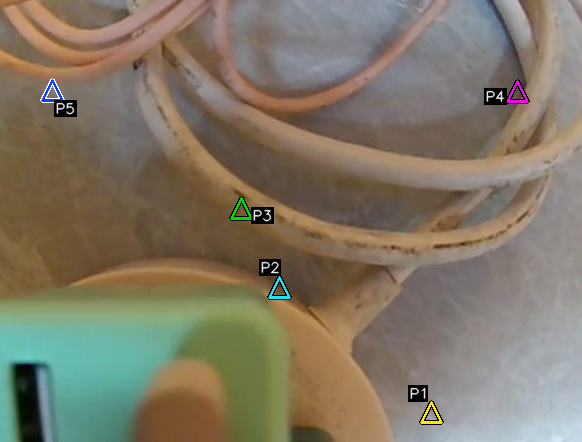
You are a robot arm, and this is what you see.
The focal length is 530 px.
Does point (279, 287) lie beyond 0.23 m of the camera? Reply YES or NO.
NO
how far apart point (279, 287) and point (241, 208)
Approximately 0.022 m
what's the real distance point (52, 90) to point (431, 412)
Approximately 0.131 m
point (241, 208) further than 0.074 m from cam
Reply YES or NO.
YES
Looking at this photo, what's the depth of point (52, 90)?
Approximately 0.123 m
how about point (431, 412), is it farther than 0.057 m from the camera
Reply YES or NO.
YES
